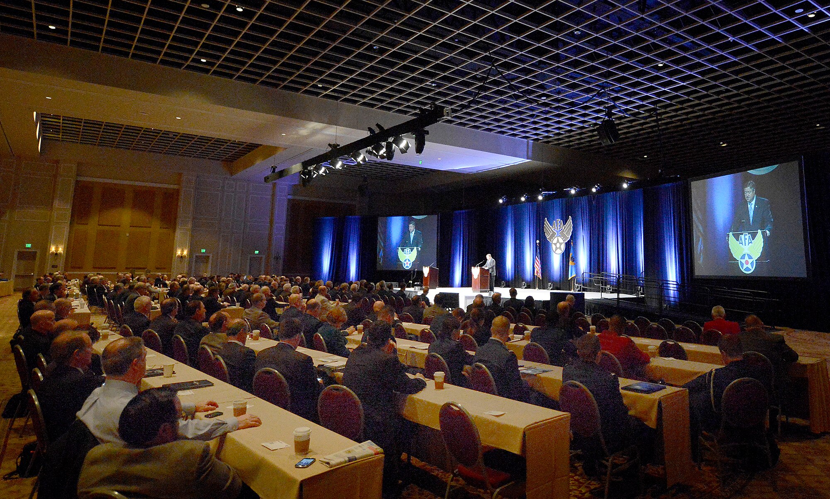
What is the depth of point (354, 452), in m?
2.402
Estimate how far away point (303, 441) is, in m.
2.391
